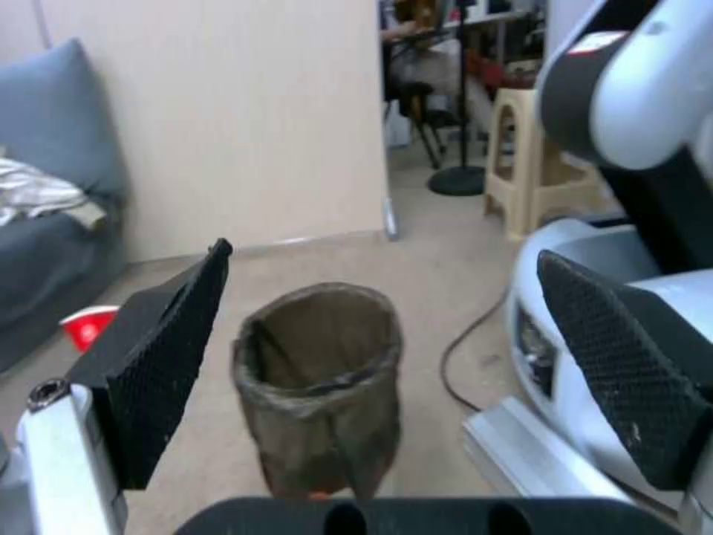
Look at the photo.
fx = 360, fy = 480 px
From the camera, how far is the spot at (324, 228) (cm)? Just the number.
159.3

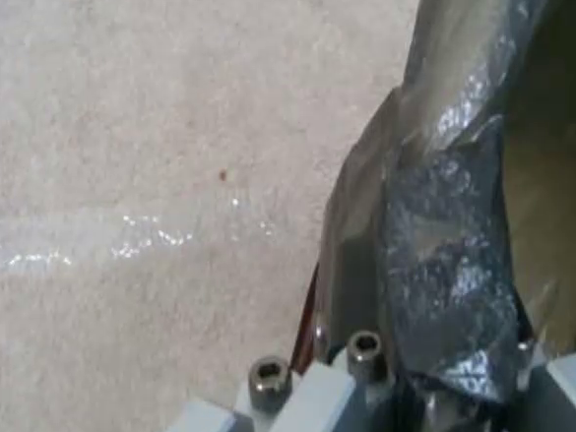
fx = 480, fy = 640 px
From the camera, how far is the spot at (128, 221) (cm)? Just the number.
46.7

